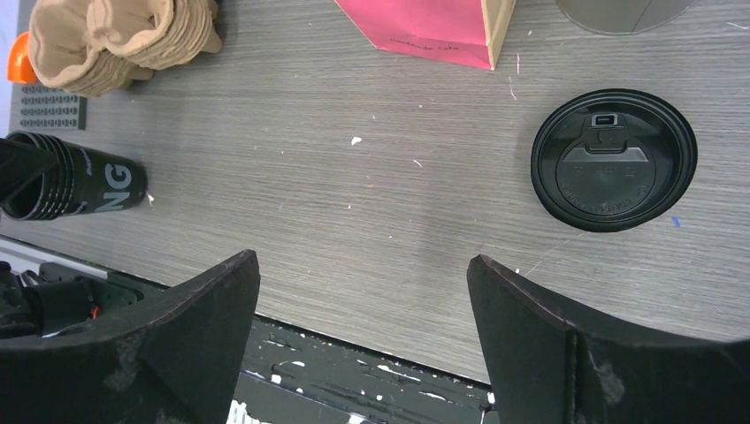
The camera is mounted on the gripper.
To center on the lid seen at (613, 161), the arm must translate right.
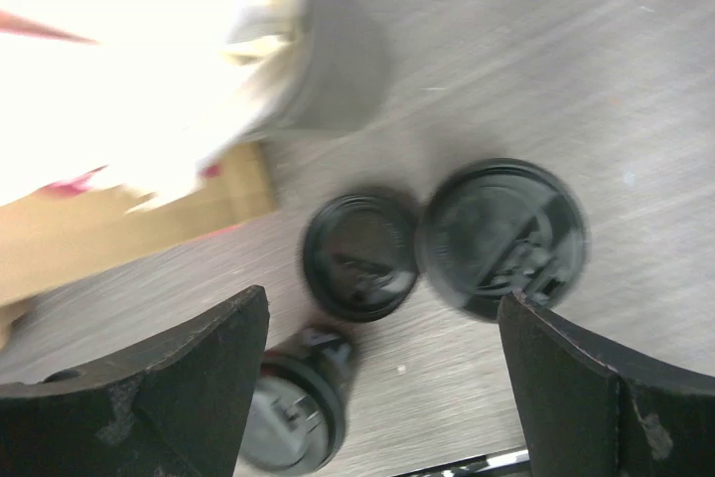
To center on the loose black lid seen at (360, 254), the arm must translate left.
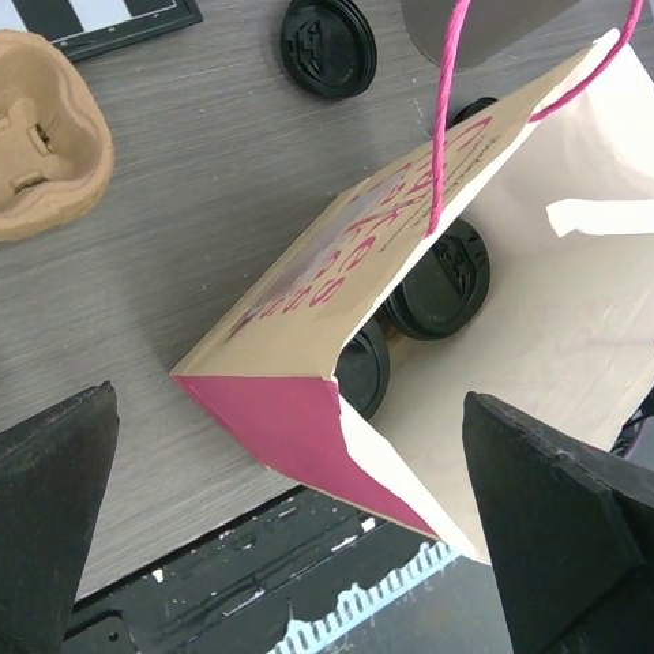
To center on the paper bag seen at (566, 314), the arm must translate right.
